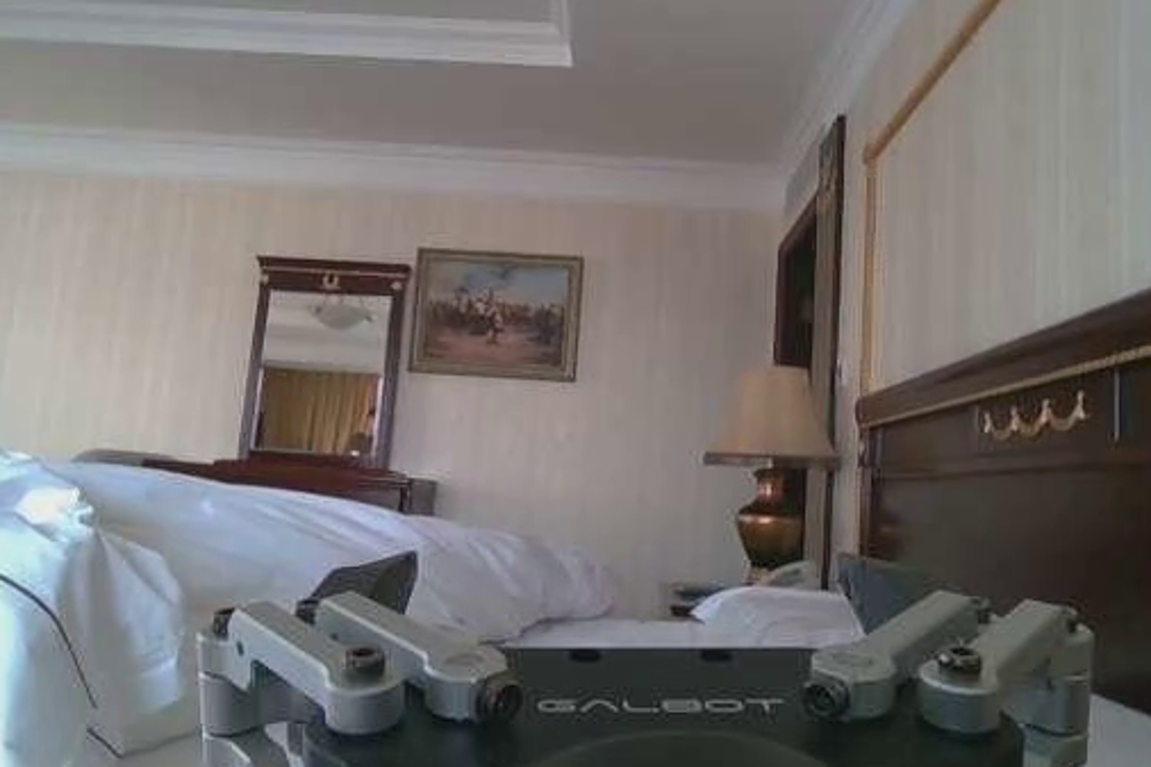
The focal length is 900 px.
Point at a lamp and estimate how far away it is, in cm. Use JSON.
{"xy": [774, 433], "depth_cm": 274.9}
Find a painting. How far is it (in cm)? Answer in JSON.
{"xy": [497, 315], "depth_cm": 421.4}
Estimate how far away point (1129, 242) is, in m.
1.272
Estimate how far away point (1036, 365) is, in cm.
141.6
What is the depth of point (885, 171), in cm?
256.0
